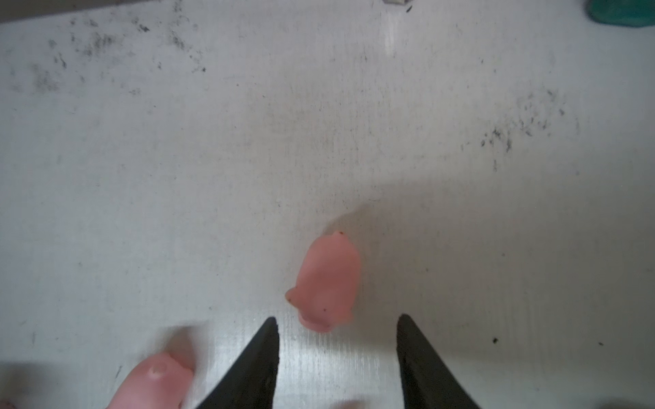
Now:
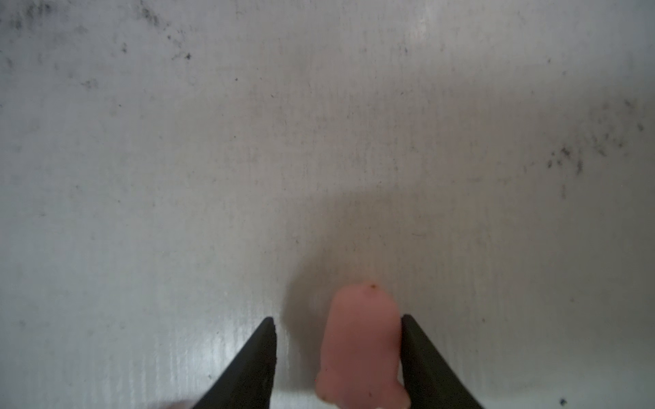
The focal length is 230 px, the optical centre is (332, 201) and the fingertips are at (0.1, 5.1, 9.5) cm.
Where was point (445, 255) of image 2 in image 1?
[395, 216]
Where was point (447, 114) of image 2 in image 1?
[397, 105]
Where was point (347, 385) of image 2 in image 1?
[310, 301]
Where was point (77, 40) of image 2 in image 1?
[128, 61]
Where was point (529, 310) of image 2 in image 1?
[465, 262]
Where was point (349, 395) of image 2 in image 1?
[309, 308]
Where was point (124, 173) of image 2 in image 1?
[155, 155]
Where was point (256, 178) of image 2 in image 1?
[250, 157]
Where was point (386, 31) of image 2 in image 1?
[350, 45]
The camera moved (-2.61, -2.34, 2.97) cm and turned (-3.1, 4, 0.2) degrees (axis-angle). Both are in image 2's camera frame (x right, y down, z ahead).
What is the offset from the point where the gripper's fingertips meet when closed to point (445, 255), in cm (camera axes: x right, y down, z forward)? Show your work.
In image 1: (395, 216)
Lens distortion: small
Without the rotation = (395, 216) rotated by (3.1, -4, -0.2) degrees = (378, 203)
Disparity in x = 378 − 445 = -67 px
Pixels from centre = 378 − 332 = 46 px
Depth = (focal length × move right − pixels from centre × move ahead) / disparity = (230 × (-2.61) − 46 × 2.97) / (-67) = (-600.3 − 136.62) / (-67) = -736.92 / (-67) = 11.0 cm
Right of the camera ≈ 5.4 cm
Down from the camera ≈ 2.4 cm
Offset = (right, down, depth) − fingertips = (5.4, 2.4, 11.0) − (0.1, 5.1, 9.5) = (5.3, -2.7, 1.5) cm
Between the fingers? no
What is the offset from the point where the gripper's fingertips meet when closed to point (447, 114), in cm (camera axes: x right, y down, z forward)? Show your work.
In image 1: (397, 105)
Lens distortion: small
Without the rotation = (397, 105) rotated by (3.1, -4, -0.2) degrees = (381, 92)
Disparity in x = 381 − 447 = -66 px
Pixels from centre = 381 − 332 = 49 px
Depth = (focal length × move right − pixels from centre × move ahead) / disparity = (230 × (-2.61) − 49 × 2.97) / (-66) = (-600.3 − 145.53) / (-66) = -745.83 / (-66) = 11.3 cm
Right of the camera ≈ 5.6 cm
Down from the camera ≈ -4.0 cm
Offset = (right, down, depth) − fingertips = (5.6, -4.0, 11.3) − (0.1, 5.1, 9.5) = (5.5, -9.1, 1.8) cm
Between the fingers? no
